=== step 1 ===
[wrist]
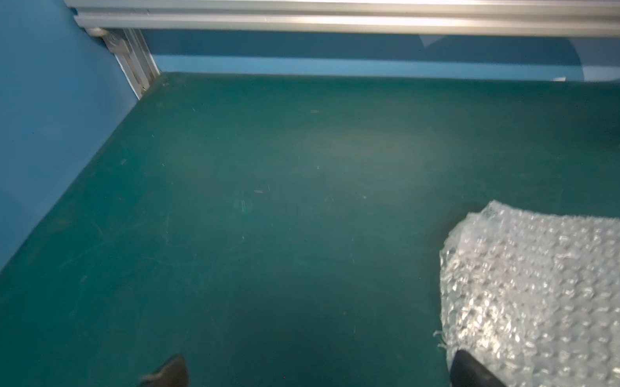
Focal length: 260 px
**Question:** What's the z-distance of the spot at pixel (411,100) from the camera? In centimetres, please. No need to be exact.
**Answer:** around 31 centimeters

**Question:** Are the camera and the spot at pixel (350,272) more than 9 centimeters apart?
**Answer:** yep

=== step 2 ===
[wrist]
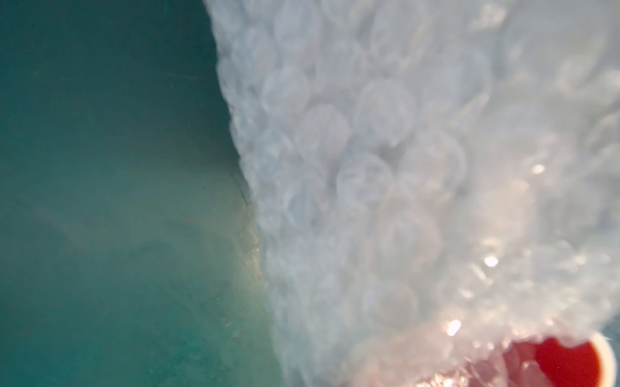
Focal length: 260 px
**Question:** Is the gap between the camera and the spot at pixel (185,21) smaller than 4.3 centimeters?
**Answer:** nope

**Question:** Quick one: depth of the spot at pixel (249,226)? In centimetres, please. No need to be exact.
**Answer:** around 14 centimeters

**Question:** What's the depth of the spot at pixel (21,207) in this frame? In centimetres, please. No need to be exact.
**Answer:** around 13 centimeters

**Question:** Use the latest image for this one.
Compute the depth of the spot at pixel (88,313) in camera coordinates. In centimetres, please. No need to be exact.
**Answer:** around 16 centimeters

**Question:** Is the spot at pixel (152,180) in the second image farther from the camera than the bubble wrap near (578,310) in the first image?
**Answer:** nope

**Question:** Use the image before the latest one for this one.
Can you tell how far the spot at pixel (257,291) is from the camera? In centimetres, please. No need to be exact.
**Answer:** around 19 centimeters

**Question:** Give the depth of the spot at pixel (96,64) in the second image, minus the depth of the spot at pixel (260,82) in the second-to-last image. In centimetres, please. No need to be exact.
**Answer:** -25 centimeters

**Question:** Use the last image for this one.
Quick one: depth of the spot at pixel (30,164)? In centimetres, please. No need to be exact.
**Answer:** around 13 centimeters

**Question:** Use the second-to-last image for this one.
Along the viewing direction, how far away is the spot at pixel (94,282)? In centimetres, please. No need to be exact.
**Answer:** around 20 centimeters

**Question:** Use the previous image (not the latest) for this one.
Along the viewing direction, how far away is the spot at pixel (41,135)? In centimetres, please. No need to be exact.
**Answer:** around 28 centimeters

